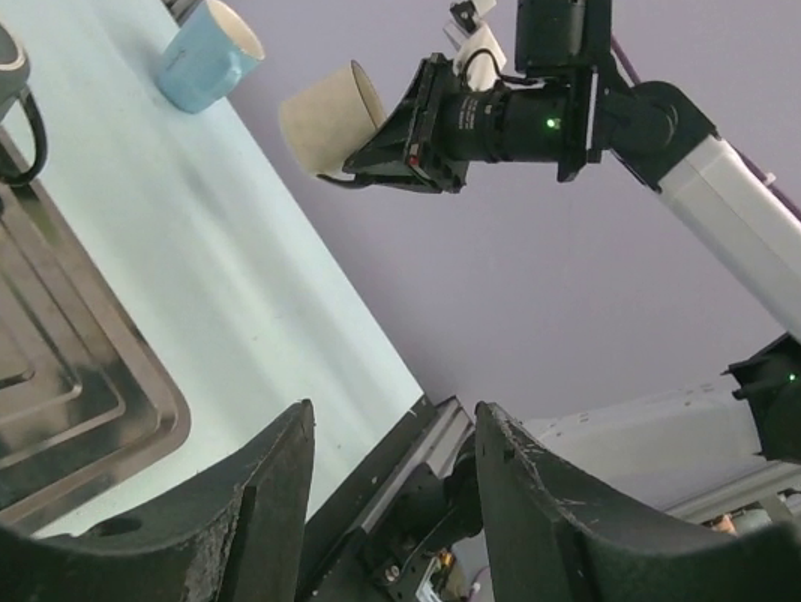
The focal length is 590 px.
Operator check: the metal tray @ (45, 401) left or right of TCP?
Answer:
left
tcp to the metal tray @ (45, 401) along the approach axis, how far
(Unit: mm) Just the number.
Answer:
124
